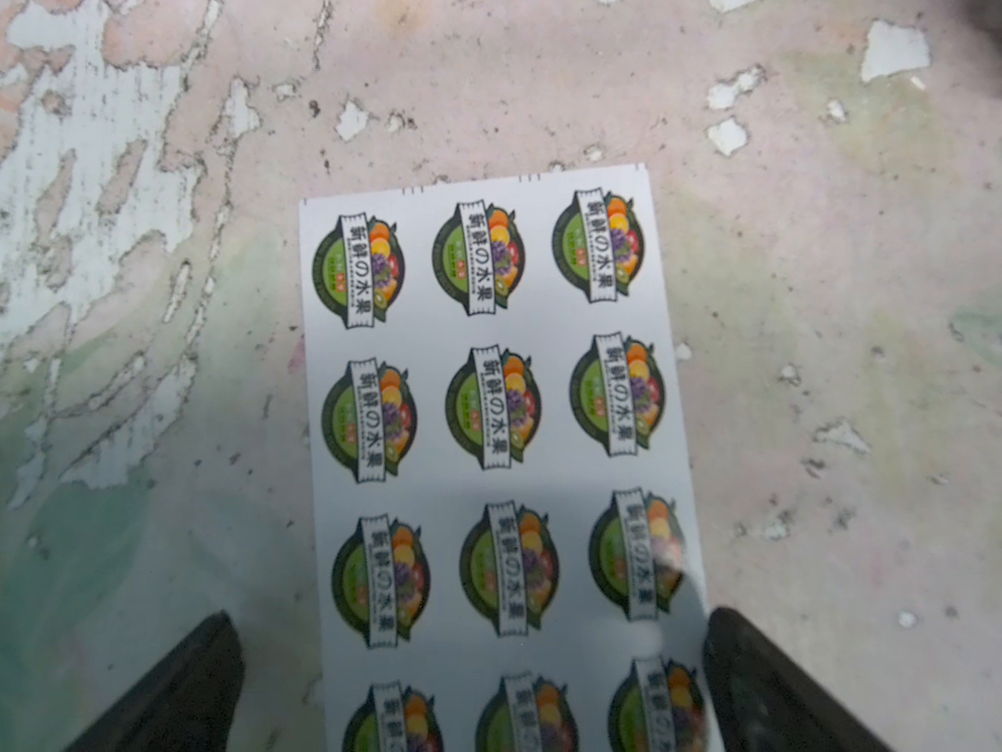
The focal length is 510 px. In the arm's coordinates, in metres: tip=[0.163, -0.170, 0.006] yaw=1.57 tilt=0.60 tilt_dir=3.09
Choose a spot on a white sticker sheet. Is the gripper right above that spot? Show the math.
White sticker sheet: at (513, 608)
Where the gripper would land: (470, 617)
Gap right in the image ~ 0.008 m
Gap up in the image ~ 0.001 m
Image right, in the arm's axes = (cos(yaw), sin(yaw)) = (cos(1.57), sin(1.57)) = (0.001, 1.000)
Image up, in the arm's axes = (-sin(yaw), cos(yaw)) = (-1.000, 0.001)
Move = gap right * image right + gap up * image up = 0.008 * (0.001, 1.000) + 0.001 * (-1.000, 0.001) = (-0.001, 0.008) m
New position = tip + move = (0.163, -0.170) + (-0.001, 0.008) = (0.162, -0.162) m
Length of the move = sqrt((-0.001)**2 + 0.008**2) = 0.008 m
Lined up (within 0.02 m)? 0.008 < 0.02, so yes
